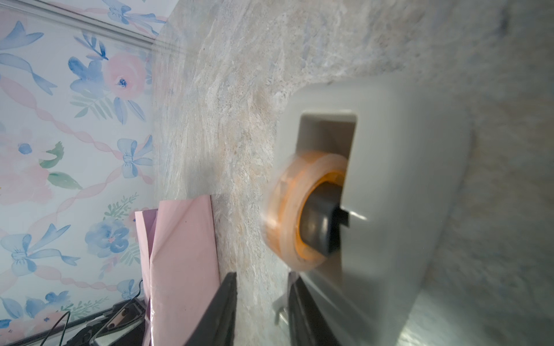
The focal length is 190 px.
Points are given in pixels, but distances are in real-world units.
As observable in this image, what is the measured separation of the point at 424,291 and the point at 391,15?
0.393ft

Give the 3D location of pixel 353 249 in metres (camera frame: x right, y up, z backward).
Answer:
(0.030, -0.024, -0.064)

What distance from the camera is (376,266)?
2.40 inches

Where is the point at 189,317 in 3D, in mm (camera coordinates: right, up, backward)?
(-85, -159, -227)

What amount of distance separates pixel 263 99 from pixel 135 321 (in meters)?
0.343

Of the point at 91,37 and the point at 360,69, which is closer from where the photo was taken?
the point at 360,69

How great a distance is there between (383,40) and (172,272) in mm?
272

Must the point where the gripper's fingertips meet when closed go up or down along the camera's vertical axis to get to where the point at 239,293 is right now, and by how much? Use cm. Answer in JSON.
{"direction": "down", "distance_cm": 7.7}

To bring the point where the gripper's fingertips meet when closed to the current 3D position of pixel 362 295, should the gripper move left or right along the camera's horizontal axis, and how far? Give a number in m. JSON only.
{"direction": "right", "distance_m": 0.037}

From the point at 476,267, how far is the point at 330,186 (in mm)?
63

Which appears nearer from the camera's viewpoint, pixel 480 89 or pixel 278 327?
pixel 480 89

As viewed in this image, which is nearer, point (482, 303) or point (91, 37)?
point (482, 303)

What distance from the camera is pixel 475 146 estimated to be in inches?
2.81

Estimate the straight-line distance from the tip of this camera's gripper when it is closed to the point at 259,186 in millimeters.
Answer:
98

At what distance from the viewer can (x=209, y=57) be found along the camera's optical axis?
0.268 m

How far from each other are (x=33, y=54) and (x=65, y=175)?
1.107 feet

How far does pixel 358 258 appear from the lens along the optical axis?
64 mm

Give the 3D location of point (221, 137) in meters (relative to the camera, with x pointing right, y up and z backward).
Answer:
(-0.052, 0.042, -0.245)

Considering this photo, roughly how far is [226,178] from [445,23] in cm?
20.8

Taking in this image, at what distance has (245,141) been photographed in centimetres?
20.0

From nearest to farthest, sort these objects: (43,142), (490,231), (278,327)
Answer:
(490,231)
(278,327)
(43,142)

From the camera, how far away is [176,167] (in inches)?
17.00

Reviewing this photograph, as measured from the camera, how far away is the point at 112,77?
667mm

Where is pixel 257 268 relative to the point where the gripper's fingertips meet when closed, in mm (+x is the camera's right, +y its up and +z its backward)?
(-3, -36, -95)

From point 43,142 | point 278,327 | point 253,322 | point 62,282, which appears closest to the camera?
point 278,327

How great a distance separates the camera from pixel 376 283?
0.209ft

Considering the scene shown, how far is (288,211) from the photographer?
0.066 metres
